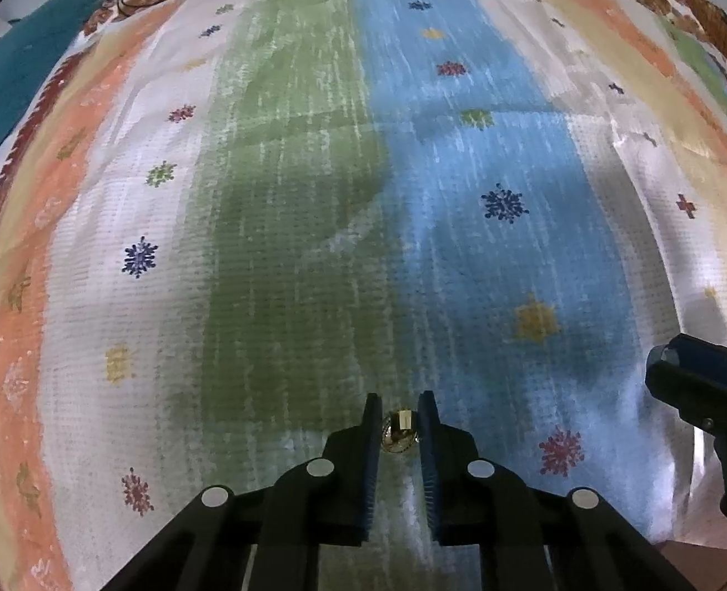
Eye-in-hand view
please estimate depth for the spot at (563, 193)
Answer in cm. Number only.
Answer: 14.5
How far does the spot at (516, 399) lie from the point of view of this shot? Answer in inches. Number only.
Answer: 4.7
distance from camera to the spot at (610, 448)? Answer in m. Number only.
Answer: 0.108
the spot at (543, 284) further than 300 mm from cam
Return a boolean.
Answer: False
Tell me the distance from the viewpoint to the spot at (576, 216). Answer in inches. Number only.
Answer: 5.6
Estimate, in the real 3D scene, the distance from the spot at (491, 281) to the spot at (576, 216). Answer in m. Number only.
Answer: 0.061
